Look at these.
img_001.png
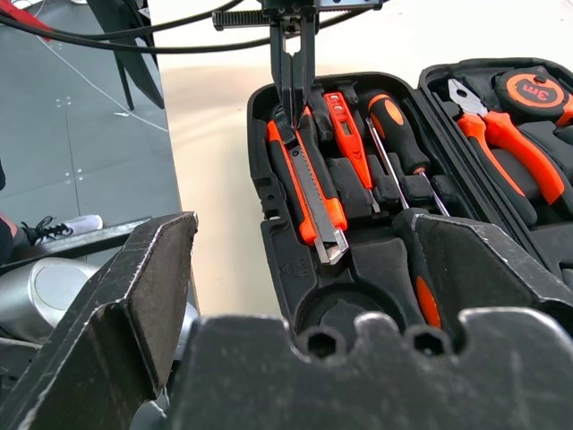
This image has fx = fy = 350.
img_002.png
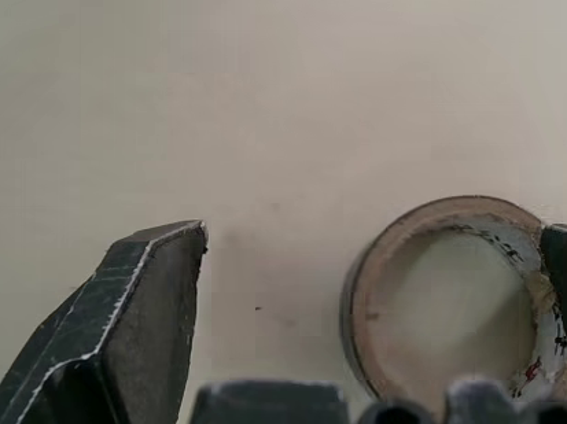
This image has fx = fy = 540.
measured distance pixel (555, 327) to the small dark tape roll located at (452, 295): 23 mm
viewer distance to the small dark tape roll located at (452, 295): 118 mm
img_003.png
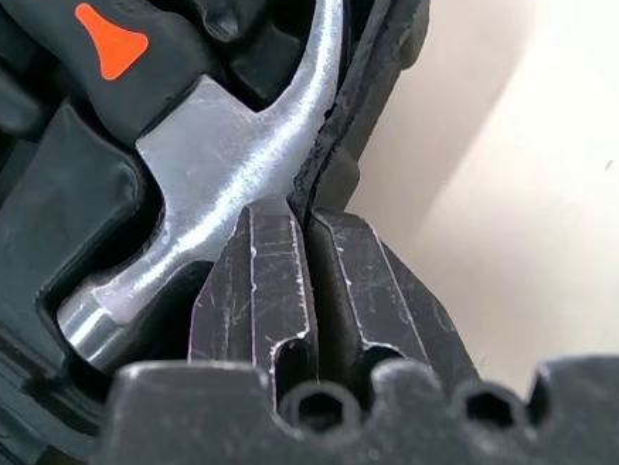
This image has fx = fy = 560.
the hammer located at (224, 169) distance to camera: 97 mm
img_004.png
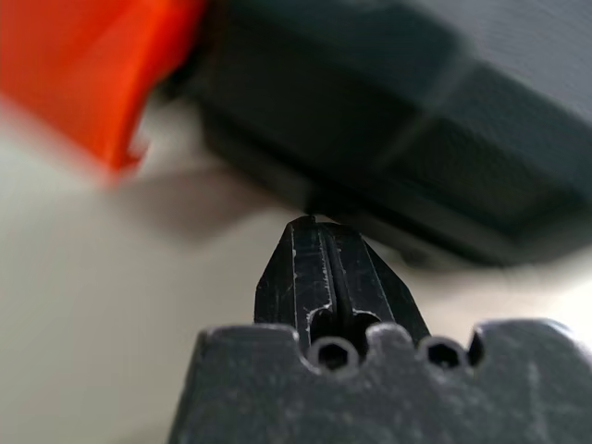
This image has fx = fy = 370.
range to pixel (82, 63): 67 mm
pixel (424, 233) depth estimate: 77 mm
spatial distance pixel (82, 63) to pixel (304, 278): 56 mm
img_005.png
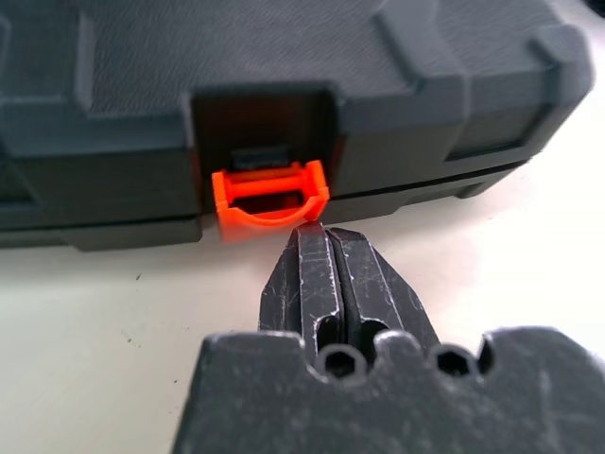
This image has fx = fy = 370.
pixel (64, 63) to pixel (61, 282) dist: 70 mm
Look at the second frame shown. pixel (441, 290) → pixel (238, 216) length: 48 mm
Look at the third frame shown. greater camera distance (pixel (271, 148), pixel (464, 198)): Pixel (464, 198)
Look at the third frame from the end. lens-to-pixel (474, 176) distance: 134 mm
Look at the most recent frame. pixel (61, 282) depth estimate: 118 mm
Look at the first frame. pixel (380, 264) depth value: 207 mm
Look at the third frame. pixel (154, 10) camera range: 109 mm
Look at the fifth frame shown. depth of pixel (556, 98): 106 mm
